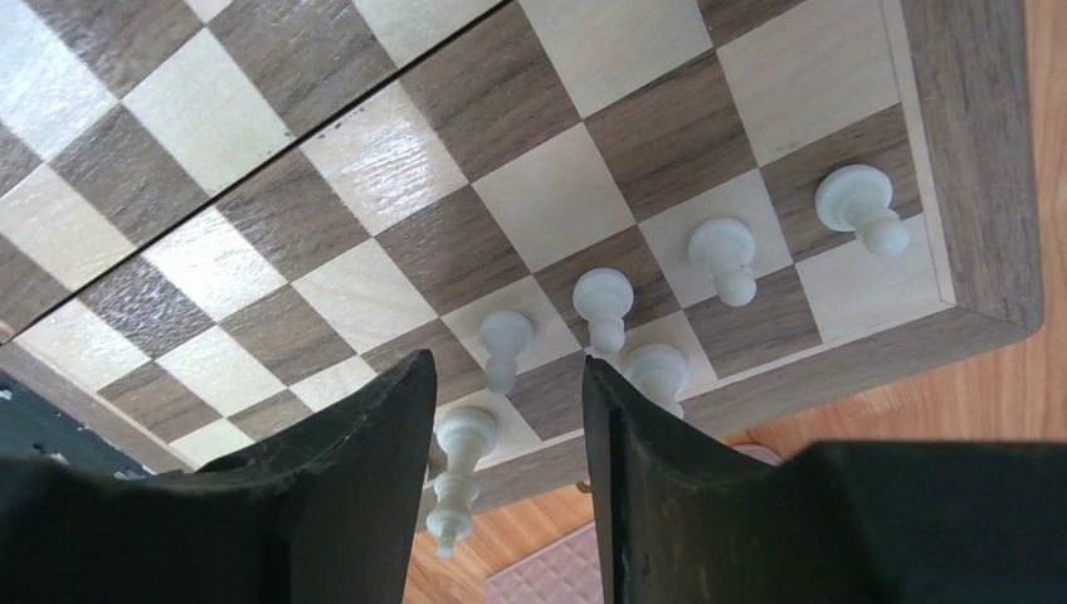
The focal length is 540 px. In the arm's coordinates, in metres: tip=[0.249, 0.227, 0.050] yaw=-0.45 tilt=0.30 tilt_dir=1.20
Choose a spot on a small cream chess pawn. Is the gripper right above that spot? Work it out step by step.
Small cream chess pawn: pixel (853, 195)
Going straight down, the gripper lands at: (508, 344)
Gap right in the image ~ 0.081 m
Gap up in the image ~ 0.048 m
Image right, in the arm's axes = (cos(yaw), sin(yaw)) = (cos(-0.45), sin(-0.45)) = (0.900, -0.435)
Image up, in the arm's axes = (-sin(yaw), cos(yaw)) = (0.435, 0.900)
Move = gap right * image right + gap up * image up = 0.081 * (0.900, -0.435) + 0.048 * (0.435, 0.900) = (0.094, 0.008) m
New position = tip + move = (0.249, 0.227) + (0.094, 0.008) = (0.343, 0.235) m
Distance to move = sqrt(0.094**2 + 0.008**2) = 0.094 m
Lined up (within 0.02 m)? 0.094 >= 0.02, so no
